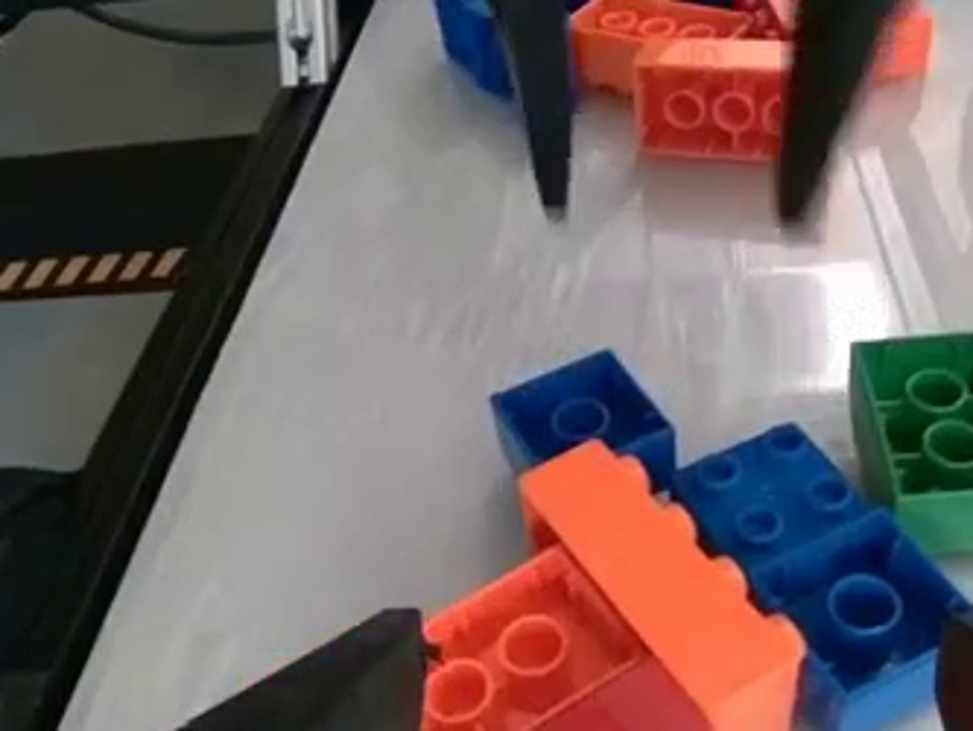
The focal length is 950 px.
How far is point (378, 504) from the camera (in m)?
0.232
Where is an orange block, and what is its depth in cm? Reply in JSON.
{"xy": [726, 647], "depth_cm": 16.1}
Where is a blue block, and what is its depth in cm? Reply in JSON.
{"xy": [582, 404], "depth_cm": 21.3}
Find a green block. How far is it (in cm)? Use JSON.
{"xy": [954, 466], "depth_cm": 19.2}
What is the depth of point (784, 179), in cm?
20.3
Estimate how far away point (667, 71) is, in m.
0.296
